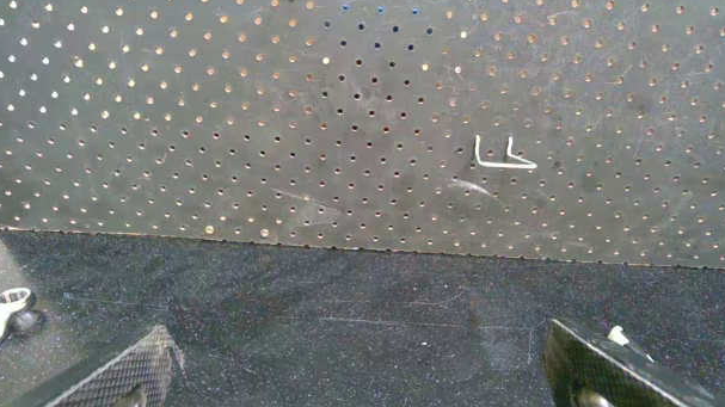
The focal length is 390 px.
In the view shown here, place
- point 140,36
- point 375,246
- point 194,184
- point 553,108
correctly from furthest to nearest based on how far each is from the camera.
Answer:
point 375,246, point 194,184, point 553,108, point 140,36

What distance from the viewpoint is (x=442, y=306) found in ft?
1.040

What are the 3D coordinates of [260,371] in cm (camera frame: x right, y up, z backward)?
(-6.7, -11.1, -25.2)

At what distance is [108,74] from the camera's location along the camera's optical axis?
298mm

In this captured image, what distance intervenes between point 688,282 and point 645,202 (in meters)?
0.090

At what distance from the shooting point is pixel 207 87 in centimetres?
30.5

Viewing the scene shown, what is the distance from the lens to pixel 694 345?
30.4 centimetres

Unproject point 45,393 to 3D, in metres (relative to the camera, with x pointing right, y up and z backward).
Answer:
(-0.055, -0.033, -0.065)

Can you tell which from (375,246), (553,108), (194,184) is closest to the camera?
(553,108)

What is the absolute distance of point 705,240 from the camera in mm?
372

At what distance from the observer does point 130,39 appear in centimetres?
28.8

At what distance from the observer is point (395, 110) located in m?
0.316

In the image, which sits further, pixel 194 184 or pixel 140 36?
pixel 194 184

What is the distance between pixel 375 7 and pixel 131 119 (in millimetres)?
217

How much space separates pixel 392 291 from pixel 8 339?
277 mm

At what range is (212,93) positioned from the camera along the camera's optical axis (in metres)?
0.307

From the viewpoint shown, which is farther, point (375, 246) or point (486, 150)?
point (375, 246)

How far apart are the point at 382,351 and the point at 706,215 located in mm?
325

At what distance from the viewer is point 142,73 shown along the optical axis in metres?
0.299

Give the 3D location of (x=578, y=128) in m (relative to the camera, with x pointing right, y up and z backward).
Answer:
(0.179, 0.062, -0.326)

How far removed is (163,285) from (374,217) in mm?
189

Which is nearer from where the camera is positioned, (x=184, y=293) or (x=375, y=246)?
(x=184, y=293)

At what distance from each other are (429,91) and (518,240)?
0.168 m
